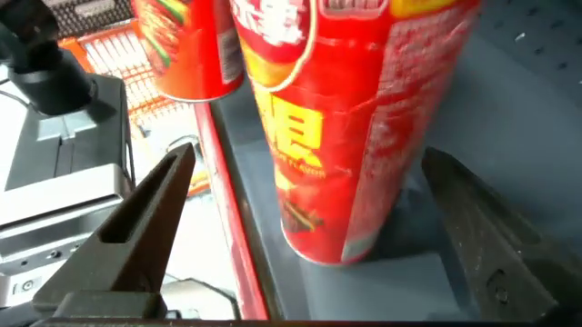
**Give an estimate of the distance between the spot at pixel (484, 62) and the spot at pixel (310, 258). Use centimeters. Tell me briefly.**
Roughly 29 centimeters.

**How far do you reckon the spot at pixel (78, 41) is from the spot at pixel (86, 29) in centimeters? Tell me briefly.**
Approximately 3 centimeters.

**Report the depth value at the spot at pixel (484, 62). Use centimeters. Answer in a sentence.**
The depth is 32 centimeters.

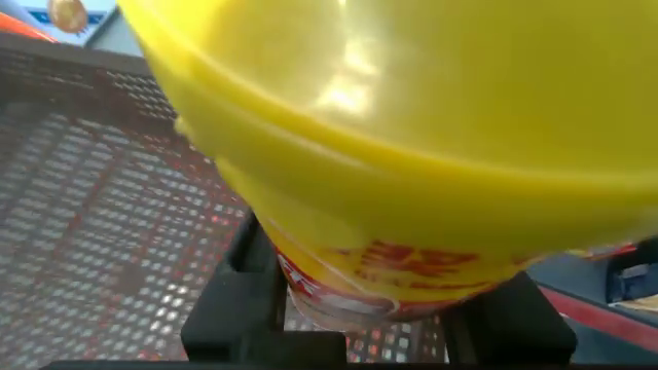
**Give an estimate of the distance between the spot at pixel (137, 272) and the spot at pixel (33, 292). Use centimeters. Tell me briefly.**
Roughly 9 centimeters.

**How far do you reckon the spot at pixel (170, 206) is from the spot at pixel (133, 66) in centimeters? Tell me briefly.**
Approximately 12 centimeters.

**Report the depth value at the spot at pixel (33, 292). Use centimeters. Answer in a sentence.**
The depth is 30 centimeters.

